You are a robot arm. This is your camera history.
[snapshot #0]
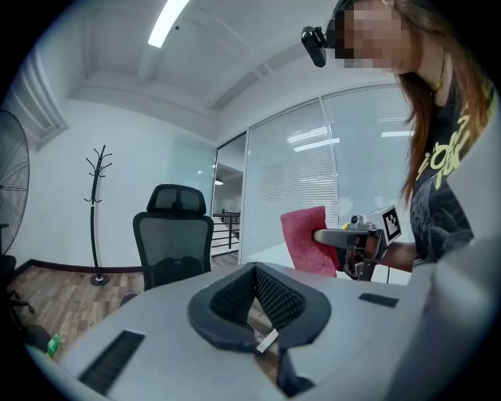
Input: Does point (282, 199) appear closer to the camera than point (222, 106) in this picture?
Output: Yep
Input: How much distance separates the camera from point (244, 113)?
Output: Approx. 1.82 meters
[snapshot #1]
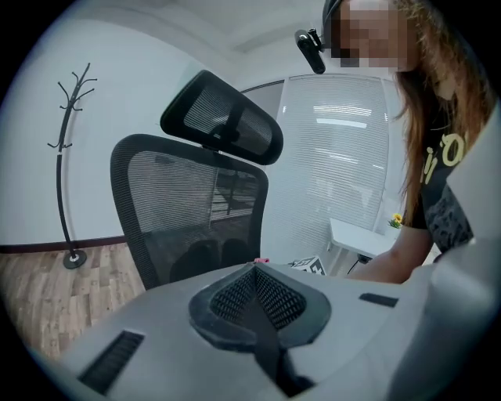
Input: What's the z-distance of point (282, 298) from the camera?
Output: Approx. 0.07 meters
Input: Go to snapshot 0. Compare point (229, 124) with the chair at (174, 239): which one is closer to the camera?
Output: The chair at (174, 239)
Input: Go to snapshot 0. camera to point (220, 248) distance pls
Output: Approx. 2.72 meters
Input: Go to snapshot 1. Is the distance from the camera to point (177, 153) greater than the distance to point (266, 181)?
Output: Nope
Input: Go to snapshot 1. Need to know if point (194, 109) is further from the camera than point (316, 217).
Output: Nope
